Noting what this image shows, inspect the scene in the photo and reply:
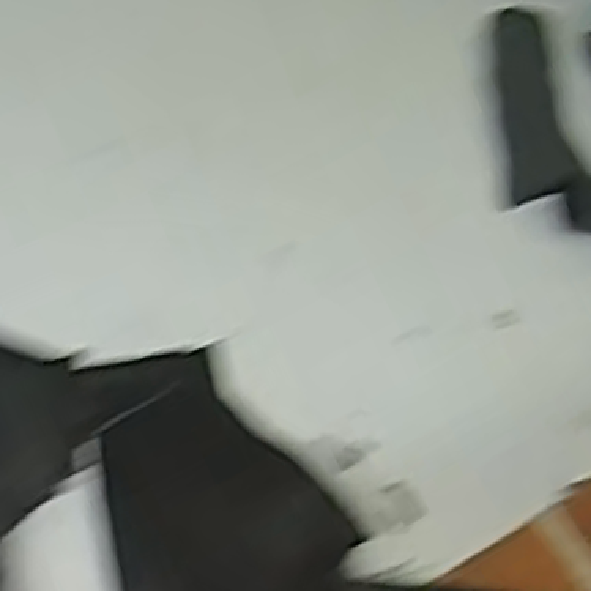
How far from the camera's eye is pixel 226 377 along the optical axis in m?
0.458

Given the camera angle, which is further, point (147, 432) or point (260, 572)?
point (147, 432)

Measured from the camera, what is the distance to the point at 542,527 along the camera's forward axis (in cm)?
40.7

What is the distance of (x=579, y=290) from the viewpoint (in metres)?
0.471

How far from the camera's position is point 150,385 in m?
0.455

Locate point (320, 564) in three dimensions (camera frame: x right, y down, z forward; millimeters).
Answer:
(9, 97, 395)

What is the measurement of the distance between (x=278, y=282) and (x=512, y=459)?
0.132m

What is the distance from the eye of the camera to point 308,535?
15.80 inches

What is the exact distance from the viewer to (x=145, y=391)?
45.4 cm

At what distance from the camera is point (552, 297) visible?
1.542 feet

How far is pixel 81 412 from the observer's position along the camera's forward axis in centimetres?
44.8

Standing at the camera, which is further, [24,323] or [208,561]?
[24,323]

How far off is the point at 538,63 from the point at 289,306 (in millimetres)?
173

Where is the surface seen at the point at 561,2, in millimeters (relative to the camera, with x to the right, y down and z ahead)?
(129, -142, 533)

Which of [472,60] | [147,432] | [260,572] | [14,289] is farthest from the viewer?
[472,60]

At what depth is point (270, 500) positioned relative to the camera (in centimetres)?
41.1

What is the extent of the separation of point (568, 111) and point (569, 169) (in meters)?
0.040

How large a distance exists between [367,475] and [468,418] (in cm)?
4.8

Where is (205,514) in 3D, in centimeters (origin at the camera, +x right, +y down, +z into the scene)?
(-3.3, 8.1, 41.2)

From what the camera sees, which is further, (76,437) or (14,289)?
(14,289)

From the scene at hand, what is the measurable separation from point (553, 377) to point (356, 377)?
0.082 m

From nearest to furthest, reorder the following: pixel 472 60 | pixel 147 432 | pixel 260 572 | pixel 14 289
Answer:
pixel 260 572, pixel 147 432, pixel 14 289, pixel 472 60

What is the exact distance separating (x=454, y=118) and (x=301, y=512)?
0.728 ft
